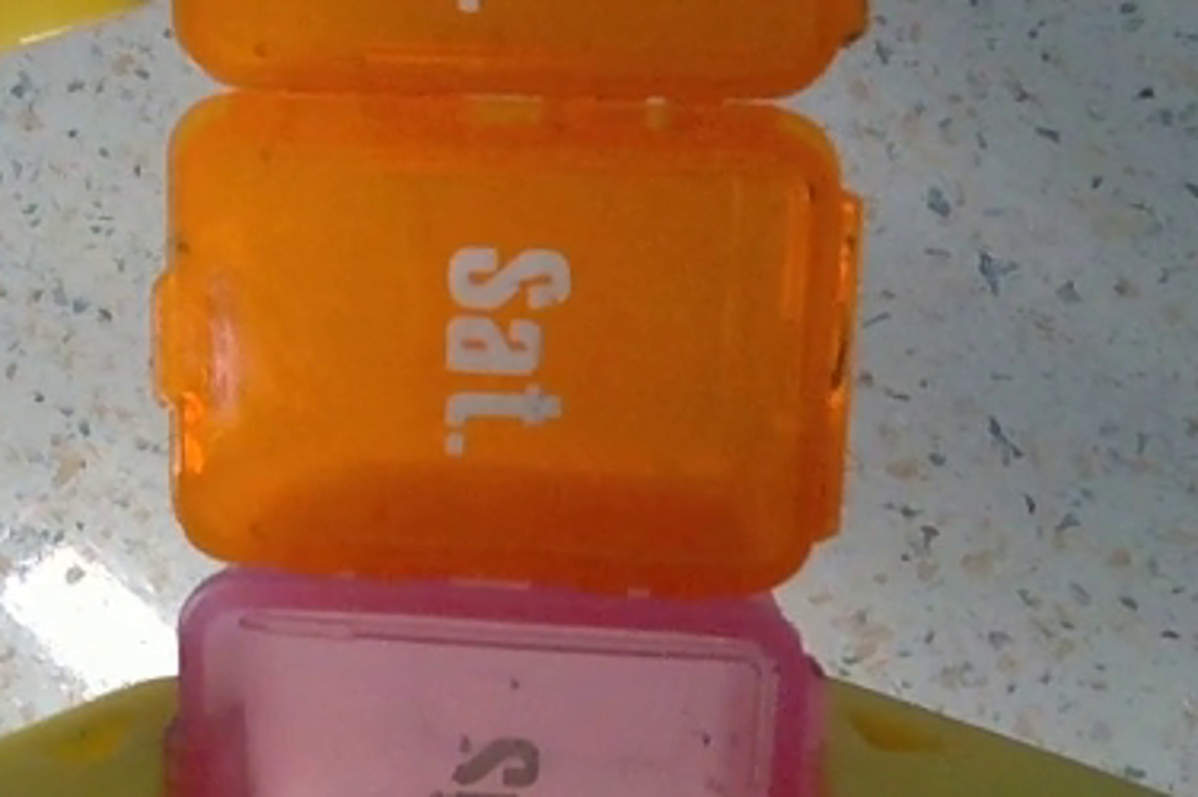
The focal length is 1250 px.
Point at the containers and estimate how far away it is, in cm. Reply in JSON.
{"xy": [505, 339], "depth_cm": 7.1}
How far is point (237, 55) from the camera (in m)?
0.072
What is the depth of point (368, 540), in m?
0.074
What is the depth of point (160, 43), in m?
0.210
